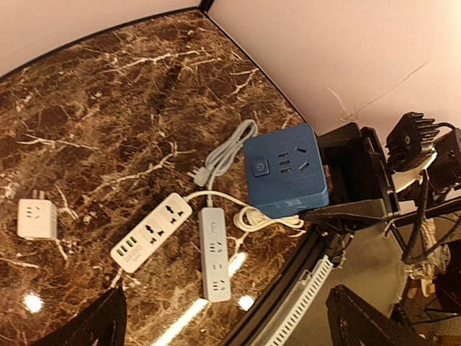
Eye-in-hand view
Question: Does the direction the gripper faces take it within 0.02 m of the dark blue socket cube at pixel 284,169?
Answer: No.

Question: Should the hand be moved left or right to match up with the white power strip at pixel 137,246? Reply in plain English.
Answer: The white power strip at pixel 137,246 is positioned to the gripper's left.

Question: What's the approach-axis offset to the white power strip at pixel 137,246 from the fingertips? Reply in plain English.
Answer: In the gripper's forward direction, the gap from the tips to the white power strip at pixel 137,246 measures 0.227 m.

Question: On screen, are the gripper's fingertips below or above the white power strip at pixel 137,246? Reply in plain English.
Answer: The gripper's fingertips appear below the white power strip at pixel 137,246 in the photo.

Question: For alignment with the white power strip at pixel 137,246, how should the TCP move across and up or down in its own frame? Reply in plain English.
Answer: In the end effector's frame, pointing the fingers straight at the white power strip at pixel 137,246 calls for a shift of 0.144 m left and 0.170 m down.

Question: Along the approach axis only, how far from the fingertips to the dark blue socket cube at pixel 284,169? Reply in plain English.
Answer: Along the tool axis, the dark blue socket cube at pixel 284,169 sits beyond the tool tip by 0.103 m.

